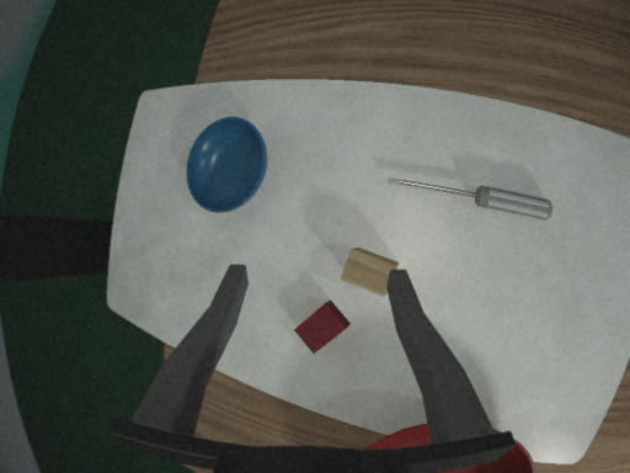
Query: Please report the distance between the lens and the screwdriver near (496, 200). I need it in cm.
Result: Looks like 22.5 centimetres.
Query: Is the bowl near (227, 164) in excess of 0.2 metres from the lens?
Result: Yes
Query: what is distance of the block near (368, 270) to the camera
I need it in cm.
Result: It's about 24.9 centimetres away.
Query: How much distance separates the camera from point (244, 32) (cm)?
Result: Looks like 33.3 centimetres.
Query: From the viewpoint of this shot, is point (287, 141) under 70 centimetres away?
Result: Yes
